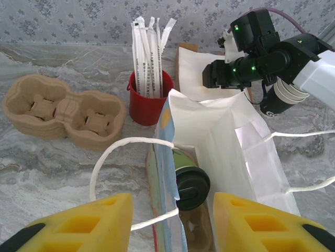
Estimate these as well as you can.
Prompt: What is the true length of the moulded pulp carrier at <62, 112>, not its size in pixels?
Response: 0.216 m

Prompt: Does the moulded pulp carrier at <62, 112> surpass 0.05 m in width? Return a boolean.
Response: True

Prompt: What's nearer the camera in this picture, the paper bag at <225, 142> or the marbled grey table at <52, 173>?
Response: The paper bag

